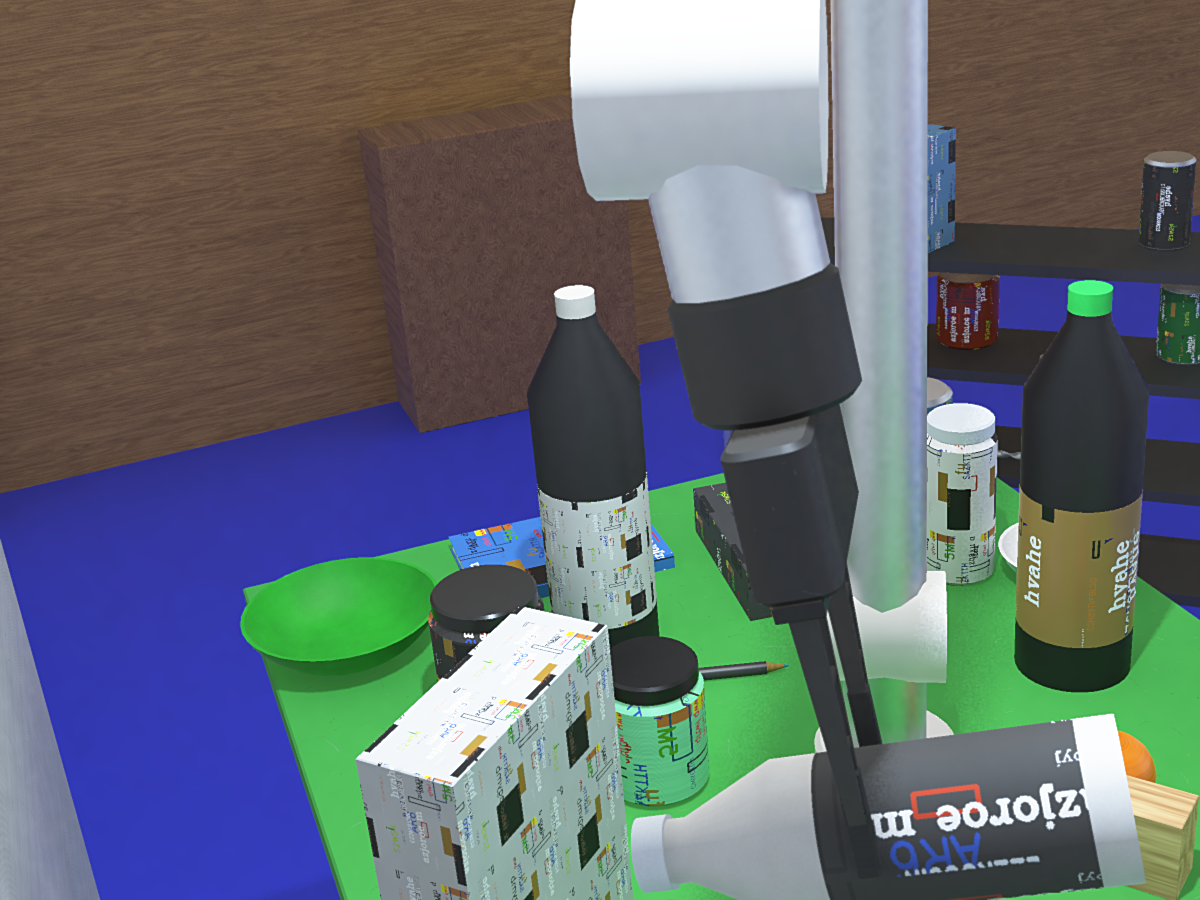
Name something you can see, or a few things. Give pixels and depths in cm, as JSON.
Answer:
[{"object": "bottle", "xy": [923, 821], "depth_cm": 59.4}]

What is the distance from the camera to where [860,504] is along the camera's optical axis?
103.7 cm

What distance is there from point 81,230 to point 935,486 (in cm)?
269.8

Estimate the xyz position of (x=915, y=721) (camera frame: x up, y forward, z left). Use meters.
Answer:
(-0.186, 1.096, -0.216)

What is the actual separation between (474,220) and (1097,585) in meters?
2.642

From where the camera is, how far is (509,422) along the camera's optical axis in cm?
383.4

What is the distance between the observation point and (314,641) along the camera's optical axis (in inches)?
53.99

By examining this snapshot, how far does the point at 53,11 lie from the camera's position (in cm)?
337.4

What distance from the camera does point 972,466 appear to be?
4.321ft

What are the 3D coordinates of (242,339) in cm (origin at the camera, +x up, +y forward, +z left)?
(26.3, 379.7, 85.0)

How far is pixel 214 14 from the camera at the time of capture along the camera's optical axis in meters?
3.501

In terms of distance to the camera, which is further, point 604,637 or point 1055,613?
point 1055,613

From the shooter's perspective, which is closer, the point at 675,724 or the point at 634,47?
the point at 634,47

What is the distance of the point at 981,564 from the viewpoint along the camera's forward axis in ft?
4.462

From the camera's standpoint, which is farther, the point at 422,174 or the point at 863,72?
the point at 422,174

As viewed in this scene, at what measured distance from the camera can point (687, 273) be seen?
557mm

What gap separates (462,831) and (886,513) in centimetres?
35.9

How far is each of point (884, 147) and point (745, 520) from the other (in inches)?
18.85
